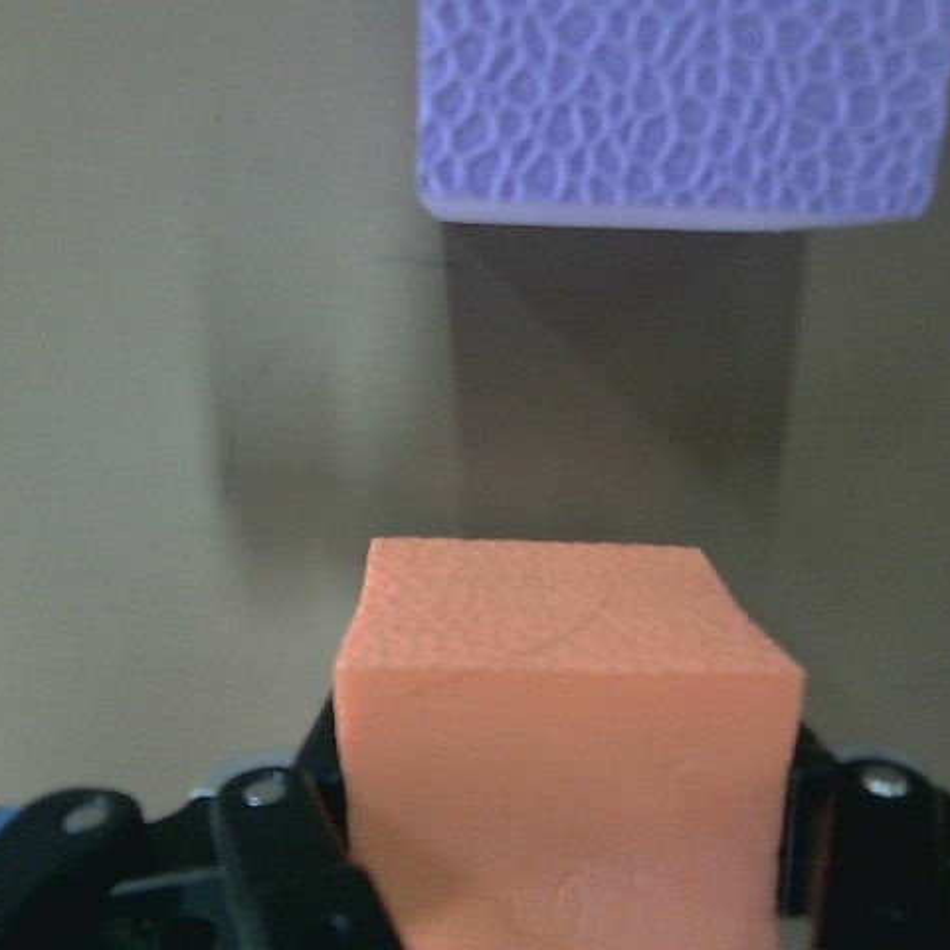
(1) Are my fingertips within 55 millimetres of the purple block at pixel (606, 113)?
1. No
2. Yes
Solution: 1
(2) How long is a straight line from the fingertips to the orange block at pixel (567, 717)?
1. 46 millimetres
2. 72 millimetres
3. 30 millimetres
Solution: 1
